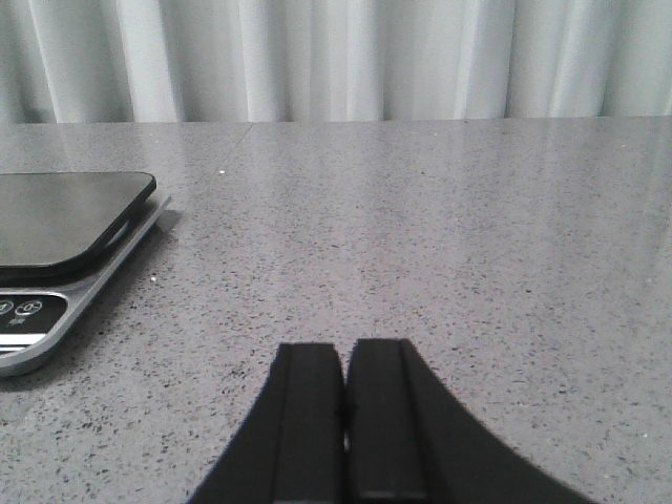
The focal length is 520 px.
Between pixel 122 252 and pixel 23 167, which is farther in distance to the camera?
pixel 23 167

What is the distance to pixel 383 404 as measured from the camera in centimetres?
8.7

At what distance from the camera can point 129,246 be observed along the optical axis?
1.041 ft

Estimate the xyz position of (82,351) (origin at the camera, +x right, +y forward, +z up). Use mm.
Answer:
(-124, 258, -55)

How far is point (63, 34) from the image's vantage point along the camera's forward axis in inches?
25.84

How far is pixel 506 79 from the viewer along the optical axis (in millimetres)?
669

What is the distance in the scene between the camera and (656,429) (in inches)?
8.10

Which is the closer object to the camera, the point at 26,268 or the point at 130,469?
the point at 130,469

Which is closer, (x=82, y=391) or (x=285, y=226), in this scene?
(x=82, y=391)

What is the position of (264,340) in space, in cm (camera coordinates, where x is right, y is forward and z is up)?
(-3.5, 26.2, -5.1)

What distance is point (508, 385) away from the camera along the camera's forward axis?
0.230 metres

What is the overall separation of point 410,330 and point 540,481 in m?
0.204

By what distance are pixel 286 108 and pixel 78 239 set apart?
0.446 m

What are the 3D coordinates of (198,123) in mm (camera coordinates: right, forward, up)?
(-177, 686, 154)

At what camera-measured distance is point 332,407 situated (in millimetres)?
85

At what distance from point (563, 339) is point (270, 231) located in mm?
208

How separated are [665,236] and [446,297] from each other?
178mm

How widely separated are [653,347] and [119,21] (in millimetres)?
673

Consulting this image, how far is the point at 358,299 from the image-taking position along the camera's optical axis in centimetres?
29.4

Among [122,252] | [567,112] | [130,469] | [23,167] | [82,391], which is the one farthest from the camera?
[567,112]

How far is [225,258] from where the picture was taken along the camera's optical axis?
34.3 cm

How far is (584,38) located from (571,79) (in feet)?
0.159

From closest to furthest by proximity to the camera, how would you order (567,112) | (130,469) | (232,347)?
(130,469) → (232,347) → (567,112)
